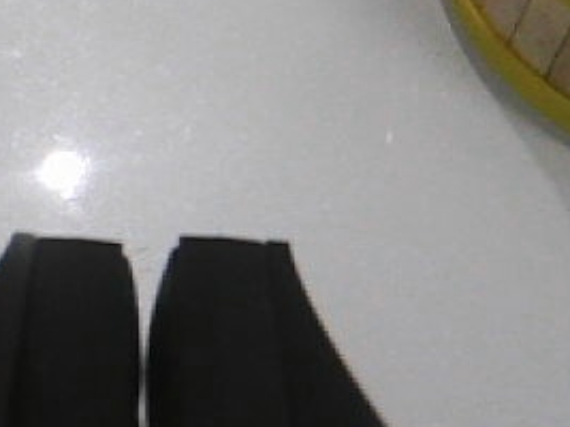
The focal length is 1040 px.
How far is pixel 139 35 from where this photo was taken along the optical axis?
1.304ft

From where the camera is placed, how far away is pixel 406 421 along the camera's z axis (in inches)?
13.21

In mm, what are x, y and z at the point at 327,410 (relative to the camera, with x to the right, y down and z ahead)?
(3, 16, 91)

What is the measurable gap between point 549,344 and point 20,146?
0.19 metres

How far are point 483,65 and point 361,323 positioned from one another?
11.7 centimetres

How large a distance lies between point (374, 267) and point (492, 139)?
70mm

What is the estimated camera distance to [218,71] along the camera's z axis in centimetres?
39.3

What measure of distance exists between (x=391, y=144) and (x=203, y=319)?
0.29m

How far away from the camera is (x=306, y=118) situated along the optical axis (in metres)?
0.39

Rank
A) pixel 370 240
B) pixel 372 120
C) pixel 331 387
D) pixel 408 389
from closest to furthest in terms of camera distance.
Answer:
pixel 331 387
pixel 408 389
pixel 370 240
pixel 372 120

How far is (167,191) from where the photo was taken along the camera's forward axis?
1.199 feet

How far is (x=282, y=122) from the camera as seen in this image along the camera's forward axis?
384 mm

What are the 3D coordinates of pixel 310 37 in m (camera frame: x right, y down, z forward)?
(0.010, -0.068, 0.405)

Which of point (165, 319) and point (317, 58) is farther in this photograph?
point (317, 58)

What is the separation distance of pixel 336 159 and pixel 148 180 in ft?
0.22

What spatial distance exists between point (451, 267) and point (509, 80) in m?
0.08

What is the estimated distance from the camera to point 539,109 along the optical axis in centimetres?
39.2

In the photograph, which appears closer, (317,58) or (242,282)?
(242,282)

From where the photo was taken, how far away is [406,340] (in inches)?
13.74

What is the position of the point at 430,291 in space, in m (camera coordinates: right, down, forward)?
(0.047, 0.025, 0.358)

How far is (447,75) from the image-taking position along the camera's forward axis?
1.319 feet

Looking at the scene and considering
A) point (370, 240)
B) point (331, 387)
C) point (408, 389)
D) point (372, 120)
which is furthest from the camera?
point (372, 120)
